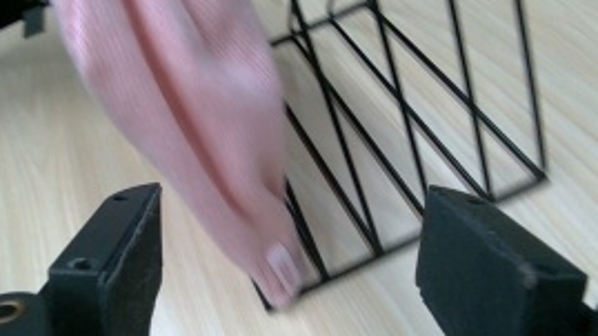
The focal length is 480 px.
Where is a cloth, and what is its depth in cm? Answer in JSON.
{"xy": [163, 36], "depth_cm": 15.1}
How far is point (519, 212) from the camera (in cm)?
24.3
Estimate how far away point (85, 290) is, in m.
0.070
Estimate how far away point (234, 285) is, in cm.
26.2
